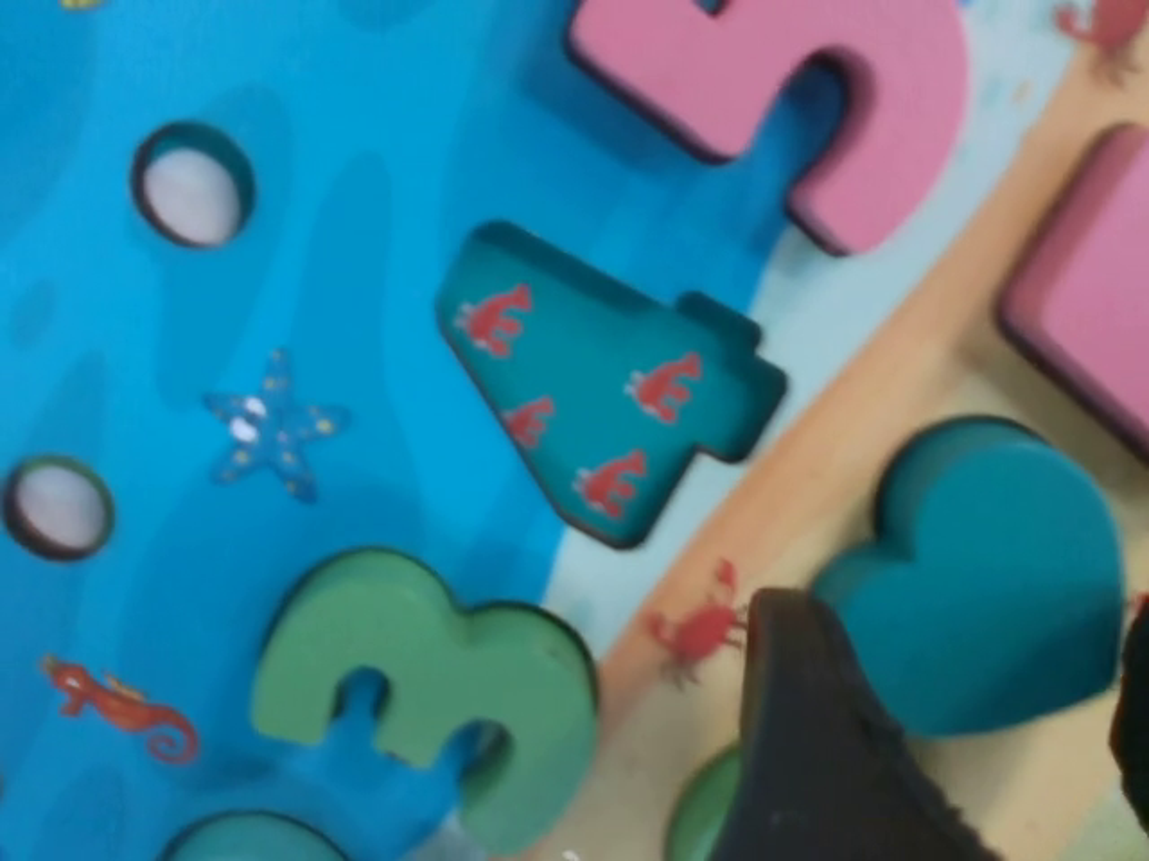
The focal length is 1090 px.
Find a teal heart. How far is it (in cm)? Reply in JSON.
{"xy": [979, 608], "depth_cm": 11.9}
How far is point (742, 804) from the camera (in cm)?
7.2
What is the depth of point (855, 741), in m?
0.080
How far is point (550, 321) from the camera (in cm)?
12.0
